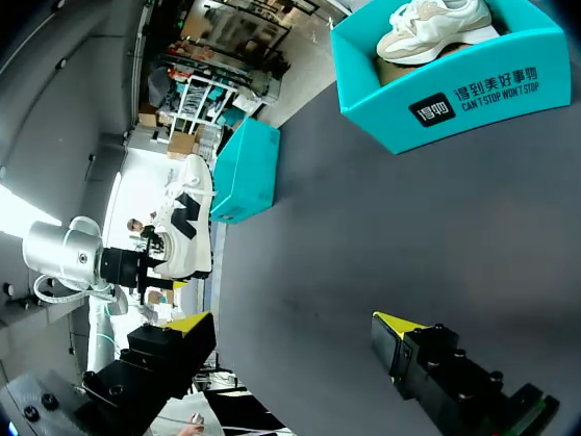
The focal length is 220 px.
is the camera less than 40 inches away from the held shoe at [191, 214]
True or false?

True

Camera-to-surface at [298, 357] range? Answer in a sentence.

The surface at [298, 357] is at a depth of 17.3 inches.

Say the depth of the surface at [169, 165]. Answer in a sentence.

The surface at [169, 165] sits 171.0 inches from the camera.

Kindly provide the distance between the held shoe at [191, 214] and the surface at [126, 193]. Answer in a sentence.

The Euclidean distance from the held shoe at [191, 214] to the surface at [126, 193] measures 190.1 inches.

